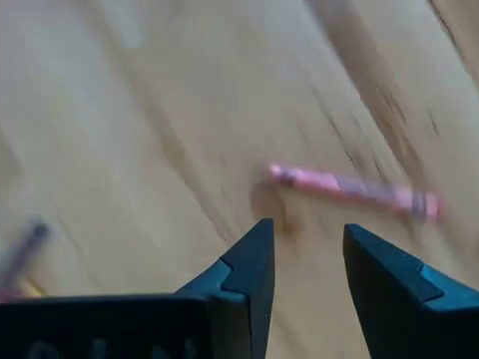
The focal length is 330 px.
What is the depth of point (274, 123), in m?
0.16
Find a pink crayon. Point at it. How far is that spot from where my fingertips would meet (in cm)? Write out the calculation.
Where the fingertips would meet: pixel (317, 235), depth ≈ 10.9 cm
Pink crayon: pixel (403, 199), depth ≈ 15.1 cm
Ahead = object depth - fingertip depth = 15.1 - 10.9 = 4.2 cm
Right of the fingertips ≈ 4.4 cm
Down from the fingertips ≈ -0.9 cm
Total distance = √(ahead² + right² + down²) = √(4.2² + 4.4² + (-0.9)²) = 6.1 cm
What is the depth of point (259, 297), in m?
0.07
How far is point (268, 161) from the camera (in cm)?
16.1
